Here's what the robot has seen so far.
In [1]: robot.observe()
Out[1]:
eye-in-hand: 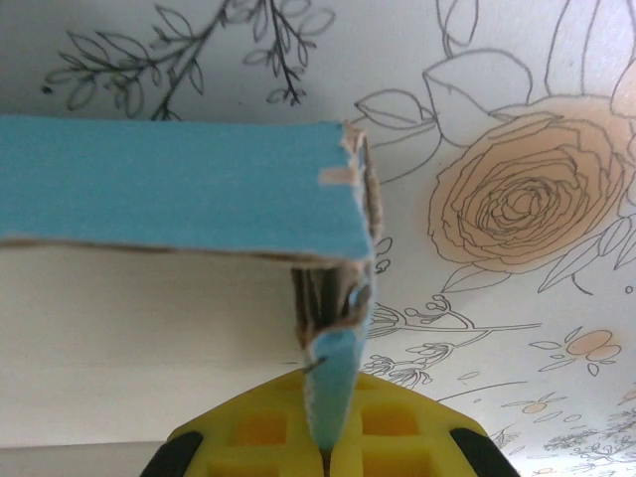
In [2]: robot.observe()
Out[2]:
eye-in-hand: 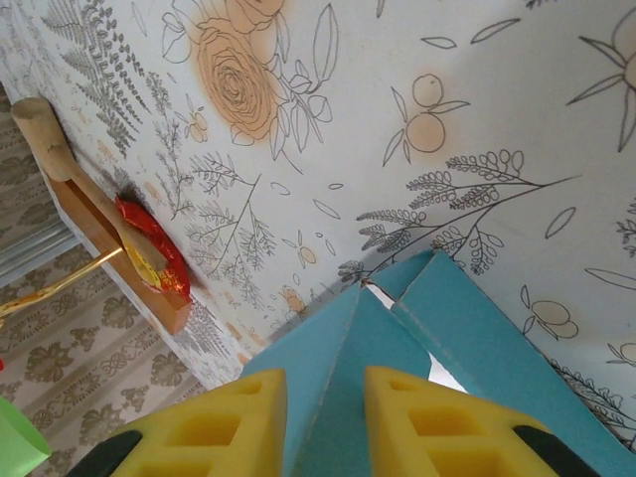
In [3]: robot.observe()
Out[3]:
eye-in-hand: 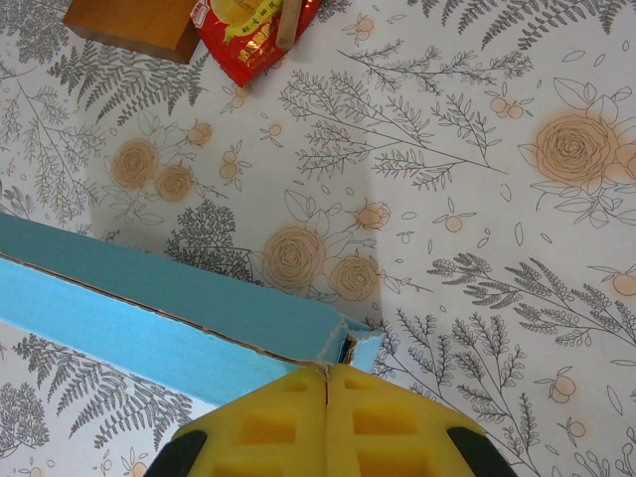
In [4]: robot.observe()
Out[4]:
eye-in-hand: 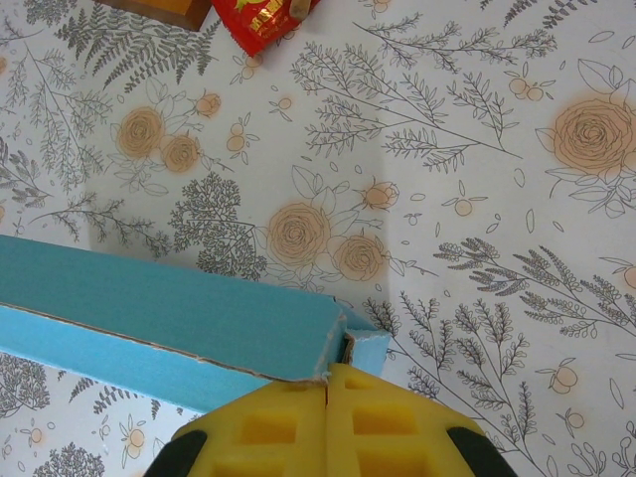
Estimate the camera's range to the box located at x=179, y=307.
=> It's roughly 0.097 m from the lens.
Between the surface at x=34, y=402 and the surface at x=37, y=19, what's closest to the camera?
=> Should be the surface at x=34, y=402.
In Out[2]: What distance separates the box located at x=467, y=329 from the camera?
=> The depth is 0.109 m.
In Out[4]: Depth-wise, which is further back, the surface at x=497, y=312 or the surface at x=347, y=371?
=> The surface at x=497, y=312, by depth.
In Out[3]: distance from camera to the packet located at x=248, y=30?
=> I'd say 0.260 m.
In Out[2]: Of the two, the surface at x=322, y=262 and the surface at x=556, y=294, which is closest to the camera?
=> I'd say the surface at x=556, y=294.
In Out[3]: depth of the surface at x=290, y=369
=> It's 0.086 m away.
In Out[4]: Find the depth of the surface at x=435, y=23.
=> Approximately 0.240 m.
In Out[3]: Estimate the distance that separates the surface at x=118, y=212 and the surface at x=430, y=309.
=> That's roughly 0.229 m.
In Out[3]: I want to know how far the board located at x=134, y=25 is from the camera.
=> Somewhere near 0.292 m.
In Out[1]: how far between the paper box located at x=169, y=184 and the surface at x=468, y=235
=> Roughly 0.060 m.
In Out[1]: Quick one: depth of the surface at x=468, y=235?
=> About 0.082 m from the camera.
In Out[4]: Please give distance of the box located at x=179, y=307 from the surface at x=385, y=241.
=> roughly 0.149 m
